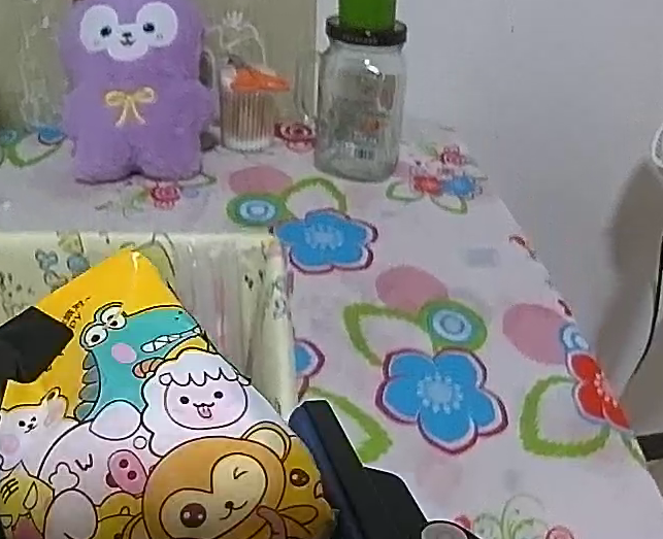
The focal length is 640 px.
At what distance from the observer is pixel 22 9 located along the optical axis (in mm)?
566

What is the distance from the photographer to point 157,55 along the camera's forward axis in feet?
1.714

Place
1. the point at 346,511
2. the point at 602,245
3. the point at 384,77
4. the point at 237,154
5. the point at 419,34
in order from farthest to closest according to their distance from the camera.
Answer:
the point at 602,245 → the point at 419,34 → the point at 237,154 → the point at 384,77 → the point at 346,511

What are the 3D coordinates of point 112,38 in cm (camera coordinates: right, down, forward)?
(-18.7, -20.8, 51.6)

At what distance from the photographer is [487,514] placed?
30.6 centimetres

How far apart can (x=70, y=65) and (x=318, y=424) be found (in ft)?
1.735

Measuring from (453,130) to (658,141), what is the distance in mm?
257

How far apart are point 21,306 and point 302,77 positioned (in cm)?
44.4

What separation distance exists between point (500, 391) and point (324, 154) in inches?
11.35

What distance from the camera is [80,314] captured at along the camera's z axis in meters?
0.109

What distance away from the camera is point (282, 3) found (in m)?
0.616

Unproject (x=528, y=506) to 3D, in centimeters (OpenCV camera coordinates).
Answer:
(11.1, 12.2, 31.2)

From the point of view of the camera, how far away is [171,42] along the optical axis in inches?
20.86

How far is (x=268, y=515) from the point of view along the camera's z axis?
8.7 cm

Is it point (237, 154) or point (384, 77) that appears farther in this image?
point (237, 154)

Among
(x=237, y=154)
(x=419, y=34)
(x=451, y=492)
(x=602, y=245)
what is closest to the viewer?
(x=451, y=492)

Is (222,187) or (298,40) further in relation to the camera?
(298,40)

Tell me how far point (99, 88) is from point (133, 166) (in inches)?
3.05

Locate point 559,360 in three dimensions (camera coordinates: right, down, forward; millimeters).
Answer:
(157, 60, 409)

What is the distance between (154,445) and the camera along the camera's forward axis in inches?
3.58

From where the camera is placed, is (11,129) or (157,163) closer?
(157,163)

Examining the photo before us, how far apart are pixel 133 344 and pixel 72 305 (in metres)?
0.018

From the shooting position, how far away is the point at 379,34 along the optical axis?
505mm
